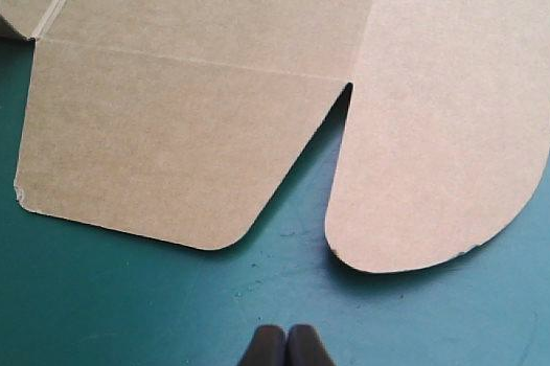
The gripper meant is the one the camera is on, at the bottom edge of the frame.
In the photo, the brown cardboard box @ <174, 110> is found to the left of the gripper.
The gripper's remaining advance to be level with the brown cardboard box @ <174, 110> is 7 in.
